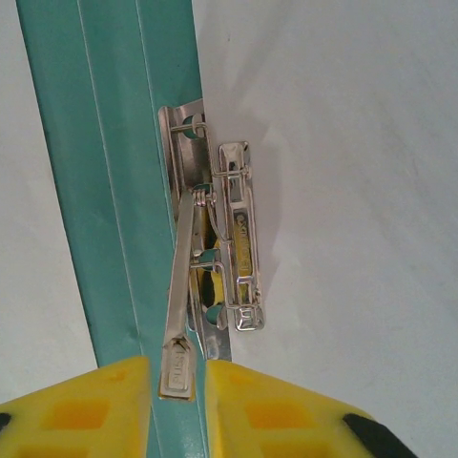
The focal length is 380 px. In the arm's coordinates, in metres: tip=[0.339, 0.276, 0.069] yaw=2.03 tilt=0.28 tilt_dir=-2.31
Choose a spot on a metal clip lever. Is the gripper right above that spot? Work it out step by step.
Metal clip lever: pixel (185, 277)
Going straight down, the gripper lands at: (178, 377)
Error right in the picture ≈ 0.000 m
Error up in the picture ≈ 0.020 m
Picture right, in the arm's axes = (cos(yaw), sin(yaw)) = (cos(2.03), sin(2.03)) = (-0.443, 0.896)
Picture up, in the arm's axes = (-sin(yaw), cos(yaw)) = (-0.896, -0.443)
Move = error right × picture right + error up × picture up = 0.000 × (-0.443, 0.896) + 0.020 × (-0.896, -0.443) = (-0.018, -0.009) m
Target = tip + move = (0.339, 0.276) + (-0.018, -0.009) = (0.321, 0.267) m
Distance to move = √((-0.018)² + (-0.009)²) = 0.02012 m
Lined up (within 0.02 m)? 0.02012 ≥ 0.02, so no
